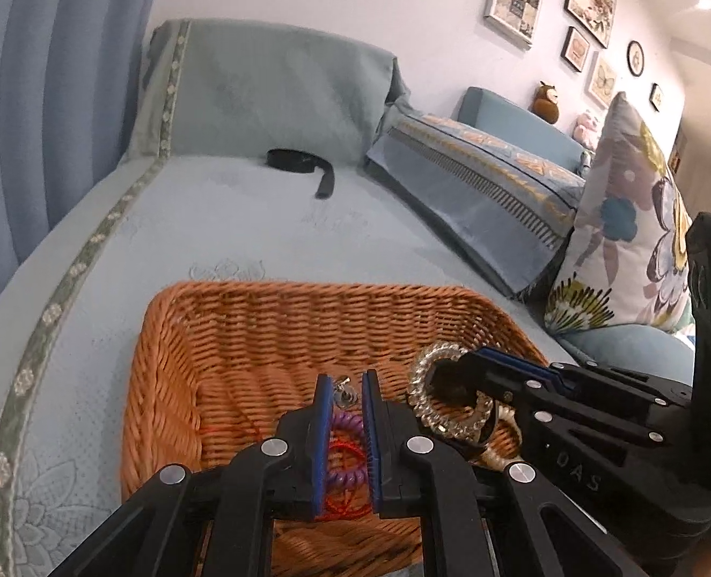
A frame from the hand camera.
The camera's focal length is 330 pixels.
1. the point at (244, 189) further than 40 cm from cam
Yes.
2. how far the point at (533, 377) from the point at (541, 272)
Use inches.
Approximately 15.9 in.
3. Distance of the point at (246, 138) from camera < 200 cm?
Yes.
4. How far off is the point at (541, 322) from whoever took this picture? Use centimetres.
Roughly 45.5 cm from the viewpoint.
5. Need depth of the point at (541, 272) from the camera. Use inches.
The camera is 18.5 in from the point at (541, 272).
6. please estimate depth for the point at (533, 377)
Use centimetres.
I'd estimate 13.5 cm.
